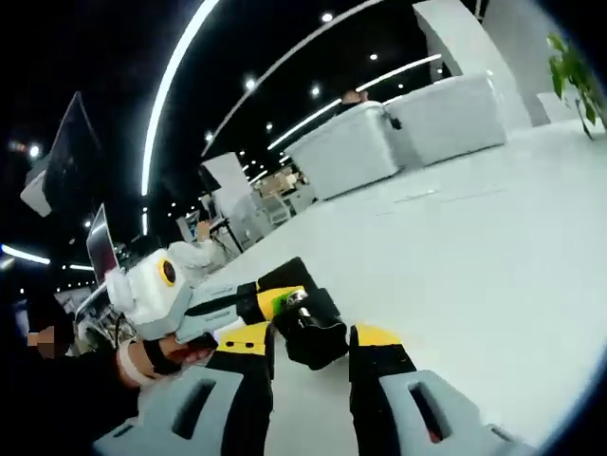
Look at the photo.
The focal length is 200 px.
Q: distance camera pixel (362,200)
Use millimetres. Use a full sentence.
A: The estimated depth of pixel (362,200) from the camera is 529 mm.
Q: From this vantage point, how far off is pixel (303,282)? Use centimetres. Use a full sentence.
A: Measured from the camera, pixel (303,282) is 19.8 cm away.
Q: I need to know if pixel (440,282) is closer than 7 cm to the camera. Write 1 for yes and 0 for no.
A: 0
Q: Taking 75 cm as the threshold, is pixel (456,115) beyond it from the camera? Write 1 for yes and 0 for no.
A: 0
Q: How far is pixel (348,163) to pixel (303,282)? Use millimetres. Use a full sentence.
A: A straight line from pixel (348,163) to pixel (303,282) would be 597 mm long.
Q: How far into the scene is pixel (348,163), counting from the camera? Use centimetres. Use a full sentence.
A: The distance from the camera to pixel (348,163) is 69.9 cm.
